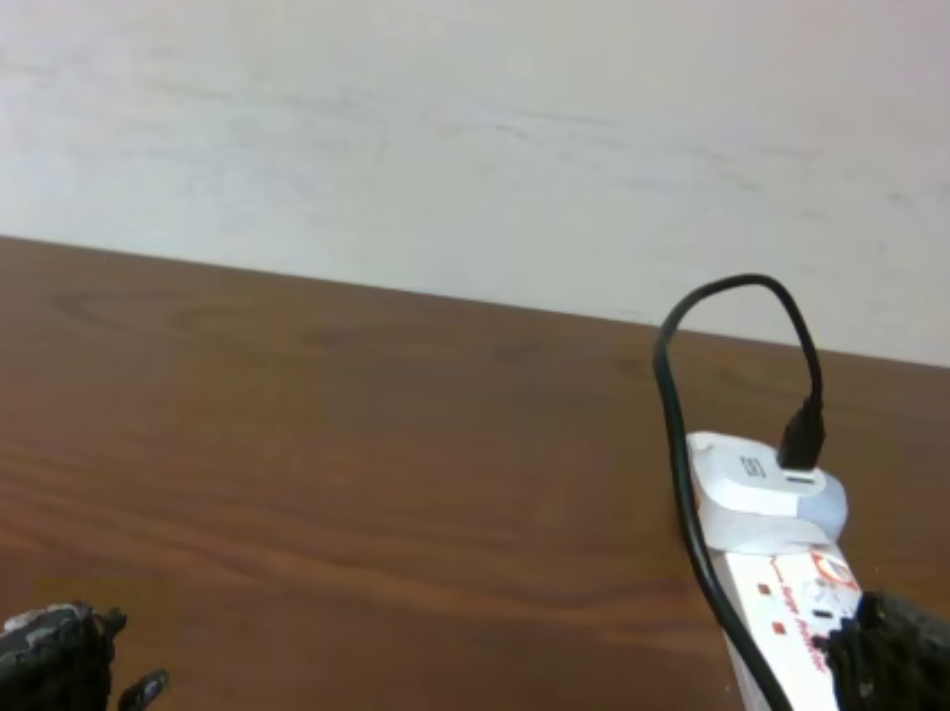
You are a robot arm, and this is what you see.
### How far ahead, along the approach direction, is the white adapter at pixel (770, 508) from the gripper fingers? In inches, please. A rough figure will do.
About 8 in

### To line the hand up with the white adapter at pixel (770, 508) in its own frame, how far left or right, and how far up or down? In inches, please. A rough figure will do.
5 in right and 4 in down

